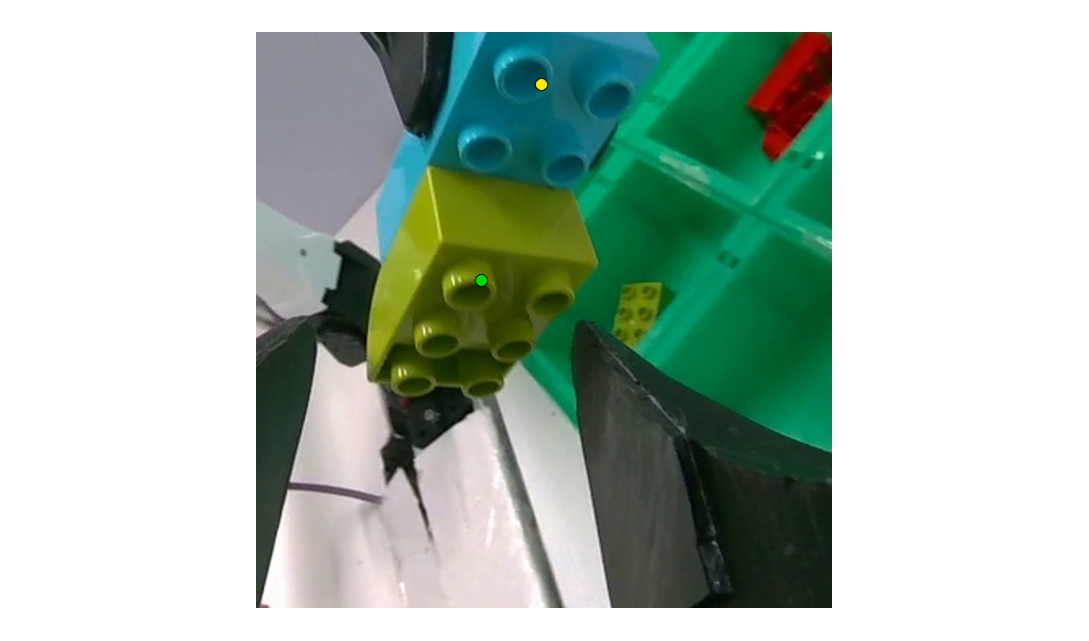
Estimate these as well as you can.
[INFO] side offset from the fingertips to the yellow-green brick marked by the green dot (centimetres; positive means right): +0.8
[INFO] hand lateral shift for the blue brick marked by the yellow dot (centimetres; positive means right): +1.8
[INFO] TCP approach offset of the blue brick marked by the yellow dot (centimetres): 0.6
